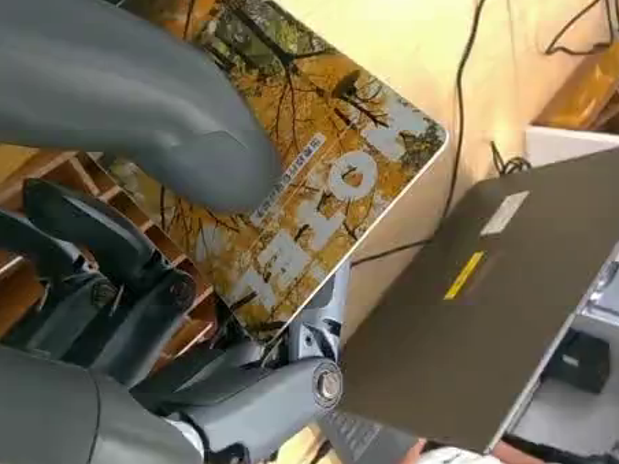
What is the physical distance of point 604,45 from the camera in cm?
81.1

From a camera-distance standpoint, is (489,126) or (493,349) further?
(489,126)

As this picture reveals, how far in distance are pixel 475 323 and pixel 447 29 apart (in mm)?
275

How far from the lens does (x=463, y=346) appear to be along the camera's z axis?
1.618 feet

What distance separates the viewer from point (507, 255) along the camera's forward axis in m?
0.541

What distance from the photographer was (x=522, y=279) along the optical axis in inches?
19.76

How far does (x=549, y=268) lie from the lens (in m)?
0.487

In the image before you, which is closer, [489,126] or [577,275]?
[577,275]

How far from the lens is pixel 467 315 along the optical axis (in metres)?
0.520

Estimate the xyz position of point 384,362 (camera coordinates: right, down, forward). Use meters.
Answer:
(0.069, 0.122, 0.556)

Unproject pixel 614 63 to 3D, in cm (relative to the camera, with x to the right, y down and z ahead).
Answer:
(36.9, -20.4, 75.6)

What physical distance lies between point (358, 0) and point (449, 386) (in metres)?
0.314

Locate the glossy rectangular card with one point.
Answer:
[322, 111]

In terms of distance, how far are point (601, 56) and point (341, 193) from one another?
0.774m

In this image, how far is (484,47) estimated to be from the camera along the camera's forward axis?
620 mm

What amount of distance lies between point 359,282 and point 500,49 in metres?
0.286

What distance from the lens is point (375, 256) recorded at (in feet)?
2.012
